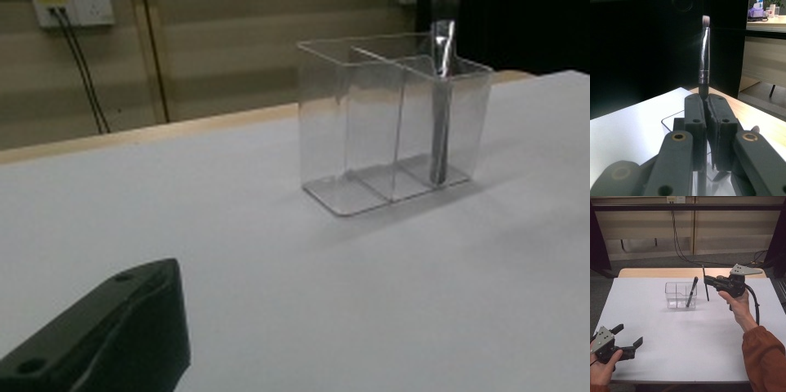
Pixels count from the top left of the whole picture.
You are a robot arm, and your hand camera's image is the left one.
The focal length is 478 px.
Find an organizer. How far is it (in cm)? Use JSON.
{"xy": [393, 119], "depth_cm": 29.8}
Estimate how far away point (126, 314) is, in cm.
6.8
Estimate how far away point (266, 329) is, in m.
0.231
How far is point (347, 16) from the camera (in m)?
1.609
